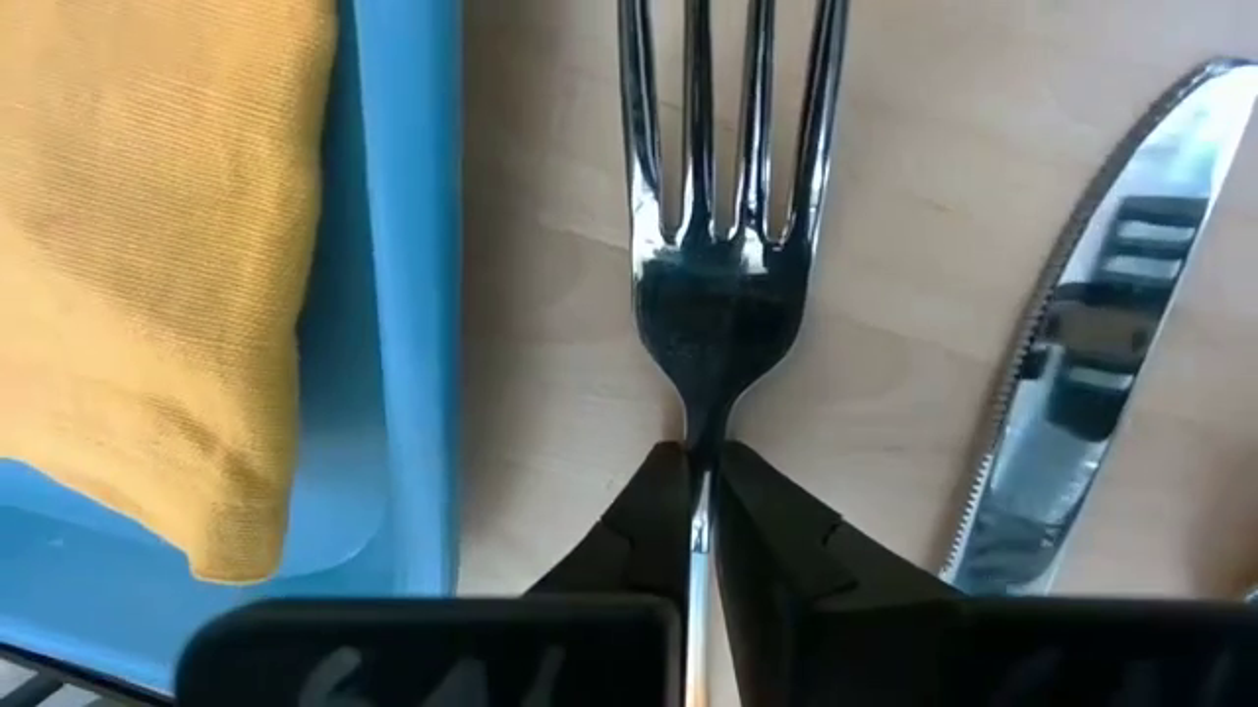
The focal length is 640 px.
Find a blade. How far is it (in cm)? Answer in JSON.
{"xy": [1129, 242], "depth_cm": 7.9}
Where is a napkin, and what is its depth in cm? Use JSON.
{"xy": [164, 91], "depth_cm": 8.4}
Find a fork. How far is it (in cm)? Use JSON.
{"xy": [718, 277], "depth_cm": 9.0}
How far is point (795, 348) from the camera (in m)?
0.094
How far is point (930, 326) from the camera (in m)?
0.089
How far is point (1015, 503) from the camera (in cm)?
9.7
